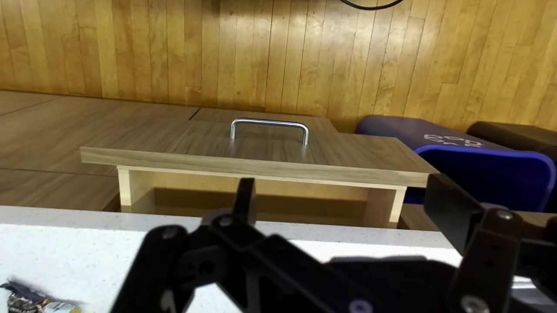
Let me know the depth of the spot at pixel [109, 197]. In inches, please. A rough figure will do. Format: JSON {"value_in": 19}
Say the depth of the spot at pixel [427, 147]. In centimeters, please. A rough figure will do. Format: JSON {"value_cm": 74}
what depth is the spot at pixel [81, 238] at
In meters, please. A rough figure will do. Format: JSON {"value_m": 0.35}
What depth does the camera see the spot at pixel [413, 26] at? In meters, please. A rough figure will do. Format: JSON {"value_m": 1.10}
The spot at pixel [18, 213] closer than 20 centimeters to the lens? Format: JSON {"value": false}
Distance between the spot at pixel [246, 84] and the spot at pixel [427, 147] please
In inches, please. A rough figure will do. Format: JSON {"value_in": 26}
